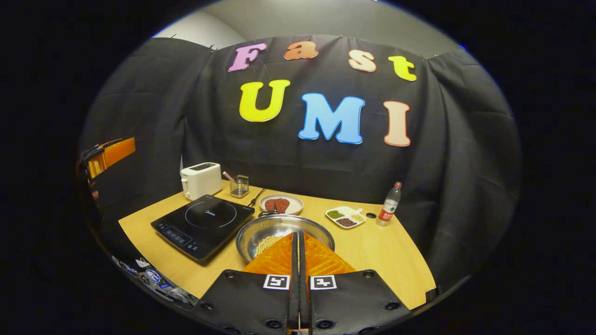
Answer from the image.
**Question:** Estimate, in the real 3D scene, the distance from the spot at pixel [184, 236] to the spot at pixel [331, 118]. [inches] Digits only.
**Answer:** 35.0

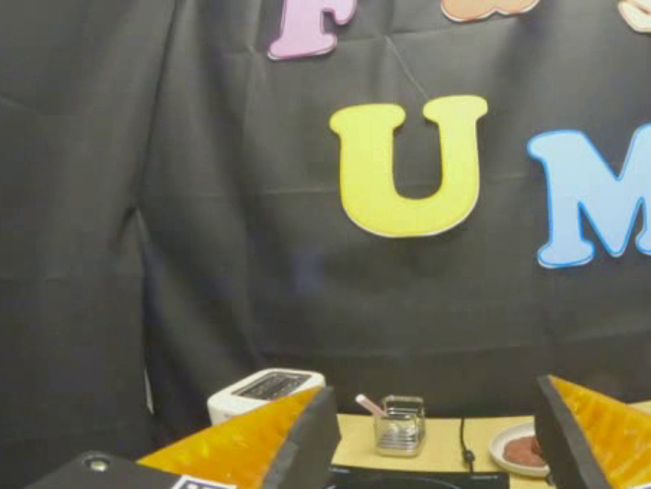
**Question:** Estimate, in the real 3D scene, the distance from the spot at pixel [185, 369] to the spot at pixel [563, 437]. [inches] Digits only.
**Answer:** 45.7

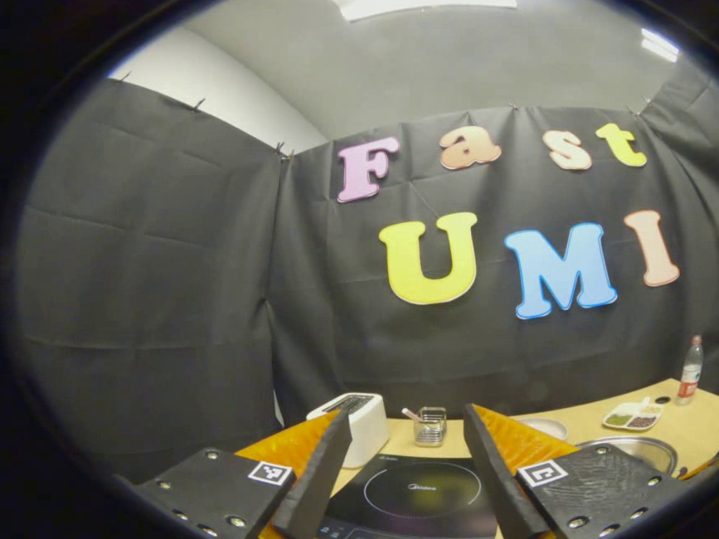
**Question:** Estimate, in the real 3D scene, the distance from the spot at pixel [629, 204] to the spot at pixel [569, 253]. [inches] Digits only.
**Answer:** 15.6

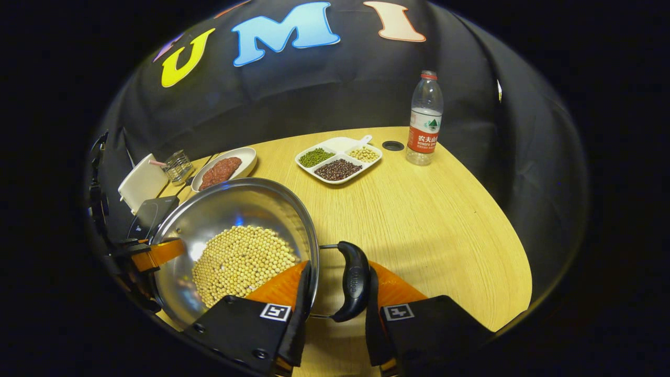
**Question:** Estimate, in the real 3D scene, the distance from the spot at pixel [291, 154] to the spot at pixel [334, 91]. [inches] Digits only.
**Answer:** 10.5

